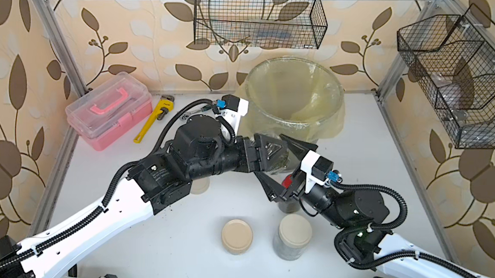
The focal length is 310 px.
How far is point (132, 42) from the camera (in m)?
1.086
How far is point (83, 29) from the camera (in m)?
1.050
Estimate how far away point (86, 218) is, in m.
0.444
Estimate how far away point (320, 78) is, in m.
0.902
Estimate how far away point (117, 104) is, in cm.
104.5
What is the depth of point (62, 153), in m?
1.120
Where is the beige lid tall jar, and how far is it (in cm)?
(294, 231), 76.0 cm
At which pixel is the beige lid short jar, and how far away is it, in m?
(237, 237), 0.811 m
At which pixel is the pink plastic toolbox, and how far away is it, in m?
(102, 116), 1.014 m
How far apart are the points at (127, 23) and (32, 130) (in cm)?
44.7
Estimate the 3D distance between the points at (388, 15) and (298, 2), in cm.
31.9
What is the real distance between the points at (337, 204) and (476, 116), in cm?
47.7
